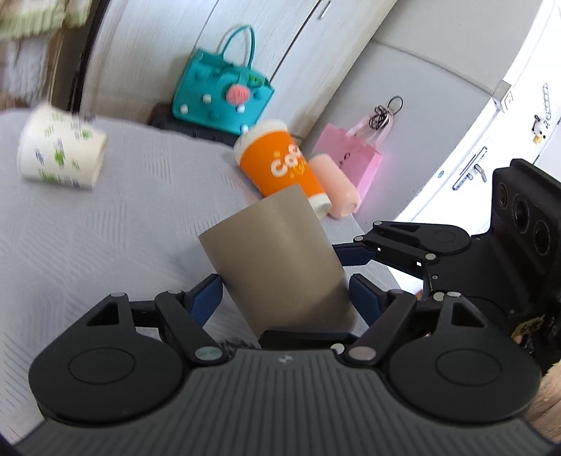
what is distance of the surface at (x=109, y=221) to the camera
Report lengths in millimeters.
189 millimeters
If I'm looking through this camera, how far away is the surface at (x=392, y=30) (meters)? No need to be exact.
0.91 meters
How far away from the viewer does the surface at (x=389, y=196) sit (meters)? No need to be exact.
0.90 meters
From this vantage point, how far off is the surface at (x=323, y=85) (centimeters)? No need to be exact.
109 centimeters
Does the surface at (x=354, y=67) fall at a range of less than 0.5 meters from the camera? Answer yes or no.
no
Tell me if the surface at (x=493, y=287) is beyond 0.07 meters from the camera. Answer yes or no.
yes
